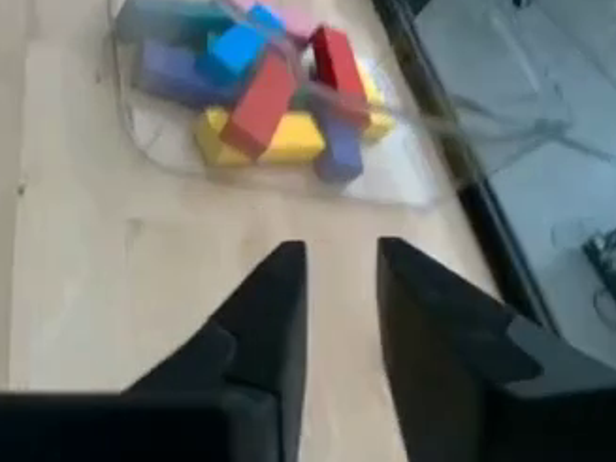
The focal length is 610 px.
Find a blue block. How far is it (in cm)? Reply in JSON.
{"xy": [168, 78], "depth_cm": 32.3}
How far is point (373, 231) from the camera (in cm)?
36.7
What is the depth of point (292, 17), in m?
0.47
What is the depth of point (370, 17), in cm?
54.4
